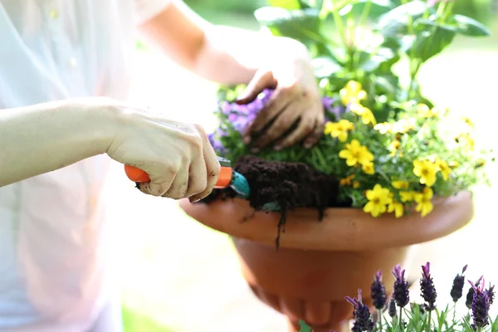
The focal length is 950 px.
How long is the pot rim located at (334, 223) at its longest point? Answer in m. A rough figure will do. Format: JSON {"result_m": 0.4}
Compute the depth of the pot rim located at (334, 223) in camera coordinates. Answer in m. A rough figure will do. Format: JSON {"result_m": 1.2}
